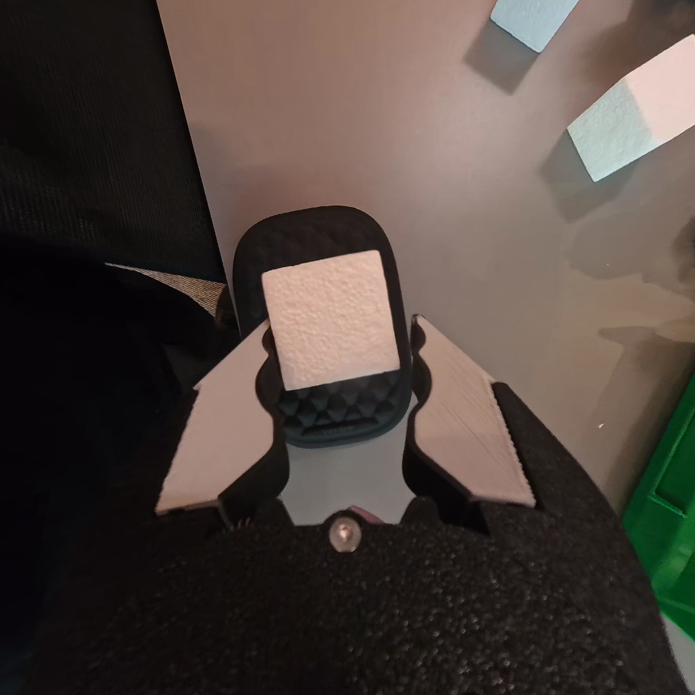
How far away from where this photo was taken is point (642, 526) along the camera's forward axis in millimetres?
220

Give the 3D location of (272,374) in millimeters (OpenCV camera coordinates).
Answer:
(-27, 9, 102)

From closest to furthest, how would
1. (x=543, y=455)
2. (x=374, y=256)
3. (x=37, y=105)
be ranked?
(x=543, y=455)
(x=374, y=256)
(x=37, y=105)

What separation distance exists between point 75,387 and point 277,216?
0.165 meters

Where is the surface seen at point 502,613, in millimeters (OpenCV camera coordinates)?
(23, 39, 43)

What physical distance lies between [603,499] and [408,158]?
24.8 cm

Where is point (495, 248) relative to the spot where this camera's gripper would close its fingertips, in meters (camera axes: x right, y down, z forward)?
(0.120, -0.066, 0.083)

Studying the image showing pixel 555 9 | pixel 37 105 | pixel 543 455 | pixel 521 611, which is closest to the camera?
pixel 521 611

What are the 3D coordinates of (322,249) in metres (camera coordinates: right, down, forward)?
(-0.019, -0.073, 0.217)

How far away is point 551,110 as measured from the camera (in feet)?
0.747

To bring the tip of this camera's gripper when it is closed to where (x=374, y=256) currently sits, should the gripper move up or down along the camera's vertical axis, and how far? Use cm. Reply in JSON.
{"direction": "up", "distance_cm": 2.2}

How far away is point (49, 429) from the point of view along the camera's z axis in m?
0.138

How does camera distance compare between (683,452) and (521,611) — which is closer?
(521,611)

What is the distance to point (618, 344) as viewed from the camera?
24.2cm

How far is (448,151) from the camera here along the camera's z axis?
0.230 m

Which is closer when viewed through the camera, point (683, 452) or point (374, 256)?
point (374, 256)

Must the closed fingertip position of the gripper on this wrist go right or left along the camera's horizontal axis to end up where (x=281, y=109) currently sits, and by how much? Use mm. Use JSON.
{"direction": "left", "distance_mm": 51}

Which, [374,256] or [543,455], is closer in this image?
[543,455]

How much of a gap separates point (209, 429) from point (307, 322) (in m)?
0.055

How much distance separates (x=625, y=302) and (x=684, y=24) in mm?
213

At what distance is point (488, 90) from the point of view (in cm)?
22.6

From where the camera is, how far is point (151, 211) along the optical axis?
198 mm

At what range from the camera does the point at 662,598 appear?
7.89 inches

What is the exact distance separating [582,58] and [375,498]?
15.20 inches

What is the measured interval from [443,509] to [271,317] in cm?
8.8

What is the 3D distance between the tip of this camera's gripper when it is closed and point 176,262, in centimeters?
14.3

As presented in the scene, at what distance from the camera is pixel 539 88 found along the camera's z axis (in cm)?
22.6
